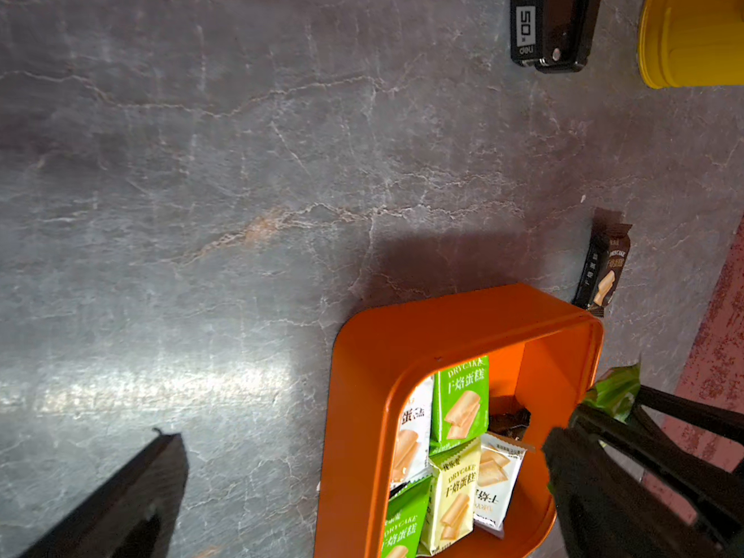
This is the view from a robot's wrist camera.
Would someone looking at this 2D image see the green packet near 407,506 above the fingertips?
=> No
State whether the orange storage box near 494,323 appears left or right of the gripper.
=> Right
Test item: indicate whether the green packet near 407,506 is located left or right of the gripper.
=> Right
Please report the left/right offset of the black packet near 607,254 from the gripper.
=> 21.2 cm to the right
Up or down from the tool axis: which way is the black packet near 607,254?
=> Down
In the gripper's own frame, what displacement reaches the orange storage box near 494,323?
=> 7.4 cm to the right, 5.6 cm down, 11.5 cm forward
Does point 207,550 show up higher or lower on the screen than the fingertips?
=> Lower
